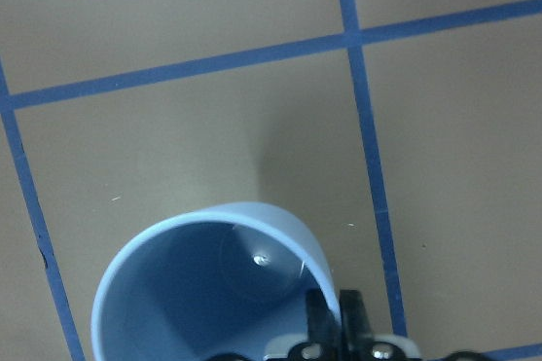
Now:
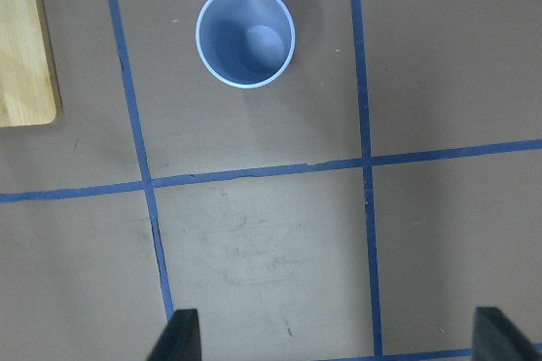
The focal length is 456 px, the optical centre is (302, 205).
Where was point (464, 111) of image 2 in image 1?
[541, 295]
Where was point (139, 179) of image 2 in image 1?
out of view
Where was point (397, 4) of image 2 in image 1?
[435, 158]
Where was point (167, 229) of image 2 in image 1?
out of view
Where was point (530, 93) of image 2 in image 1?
out of view
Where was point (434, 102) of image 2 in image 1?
[496, 286]
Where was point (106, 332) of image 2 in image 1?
out of view
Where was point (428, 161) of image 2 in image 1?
out of view
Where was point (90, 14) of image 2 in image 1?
out of view
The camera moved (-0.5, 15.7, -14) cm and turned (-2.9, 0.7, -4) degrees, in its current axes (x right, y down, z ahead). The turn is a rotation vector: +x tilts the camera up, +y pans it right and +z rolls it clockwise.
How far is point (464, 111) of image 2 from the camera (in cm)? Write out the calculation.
In image 1: (541, 295)
Lens distortion: small
Without the rotation = (541, 295) rotated by (2.9, -0.7, 4) degrees = (526, 287)
Disparity in y = 287 - 111 = 176 px
Pixels from centre = 287 - 205 = 82 px
Depth = (focal length · move down - pixels from centre · move ahead) / disparity = (456 · 15.7 - 82 · (-14)) / 176 = (7159.2 - (-1148)) / 176 = 8307.2 / 176 = 47.2 cm
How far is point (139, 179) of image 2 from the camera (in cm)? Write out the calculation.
In image 1: out of view, so can't triangulate
Depth by eye ≈ 49.6 cm
